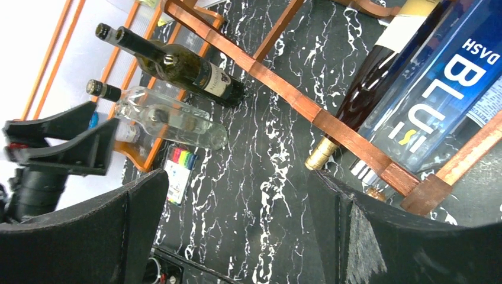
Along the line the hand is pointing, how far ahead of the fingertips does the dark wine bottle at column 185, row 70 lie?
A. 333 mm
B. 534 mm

A

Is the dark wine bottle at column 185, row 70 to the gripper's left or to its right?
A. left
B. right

A

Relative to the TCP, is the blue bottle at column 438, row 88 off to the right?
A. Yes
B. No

A

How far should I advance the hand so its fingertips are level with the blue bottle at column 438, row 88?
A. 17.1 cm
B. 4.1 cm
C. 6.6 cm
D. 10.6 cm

D

